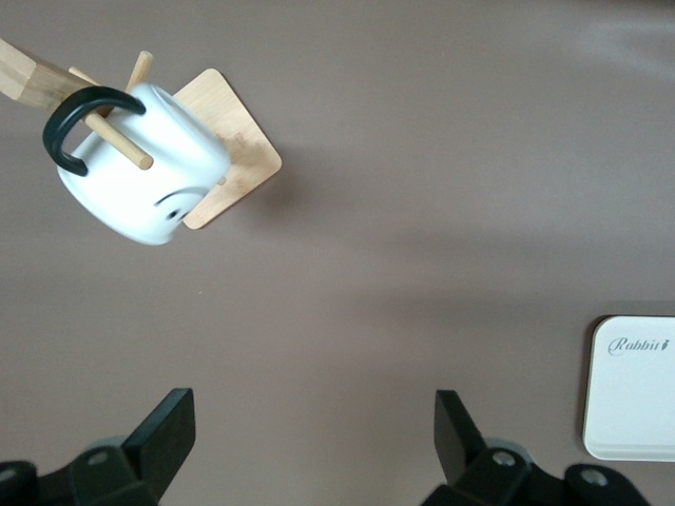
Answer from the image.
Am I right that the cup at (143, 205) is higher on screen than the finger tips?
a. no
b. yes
b
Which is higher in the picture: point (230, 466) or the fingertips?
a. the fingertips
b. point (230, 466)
a
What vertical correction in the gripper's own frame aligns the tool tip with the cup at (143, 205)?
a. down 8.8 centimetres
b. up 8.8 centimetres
b
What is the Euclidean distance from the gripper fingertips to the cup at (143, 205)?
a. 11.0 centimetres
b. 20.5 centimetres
b
